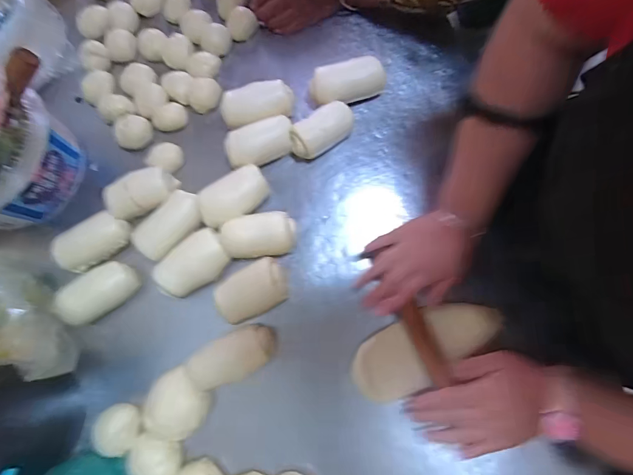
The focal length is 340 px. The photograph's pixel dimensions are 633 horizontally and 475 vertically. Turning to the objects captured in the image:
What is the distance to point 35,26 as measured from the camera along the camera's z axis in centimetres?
48.6

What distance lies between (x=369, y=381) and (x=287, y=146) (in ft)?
1.069

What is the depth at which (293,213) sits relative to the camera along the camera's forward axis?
18.34 inches

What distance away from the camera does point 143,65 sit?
52.2cm

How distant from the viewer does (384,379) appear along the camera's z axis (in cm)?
40.5

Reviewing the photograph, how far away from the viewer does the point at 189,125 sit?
512 millimetres

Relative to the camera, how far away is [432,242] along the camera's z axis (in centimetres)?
39.4

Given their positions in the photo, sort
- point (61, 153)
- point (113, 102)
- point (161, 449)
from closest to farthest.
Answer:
point (161, 449) < point (61, 153) < point (113, 102)

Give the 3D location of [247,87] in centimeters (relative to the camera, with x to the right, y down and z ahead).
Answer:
(-9.7, -21.2, 47.8)

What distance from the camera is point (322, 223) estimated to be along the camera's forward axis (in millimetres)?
465

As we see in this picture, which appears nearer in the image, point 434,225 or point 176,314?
point 434,225

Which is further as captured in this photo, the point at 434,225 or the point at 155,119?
the point at 155,119

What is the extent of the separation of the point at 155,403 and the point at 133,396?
110 millimetres

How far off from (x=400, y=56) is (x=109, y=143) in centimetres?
49.5

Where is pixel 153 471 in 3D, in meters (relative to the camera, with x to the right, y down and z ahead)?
(-0.186, 0.266, 0.386)

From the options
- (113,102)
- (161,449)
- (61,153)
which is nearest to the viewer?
(161,449)

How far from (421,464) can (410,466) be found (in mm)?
13

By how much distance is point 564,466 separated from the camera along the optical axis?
37.5 centimetres

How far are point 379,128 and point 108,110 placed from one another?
404 mm

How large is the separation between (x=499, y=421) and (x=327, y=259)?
10.24 inches

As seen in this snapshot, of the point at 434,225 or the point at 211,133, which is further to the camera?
the point at 211,133

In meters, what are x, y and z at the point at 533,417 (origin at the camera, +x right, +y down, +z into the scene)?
(0.219, 0.182, 0.343)

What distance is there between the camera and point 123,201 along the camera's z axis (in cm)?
44.9
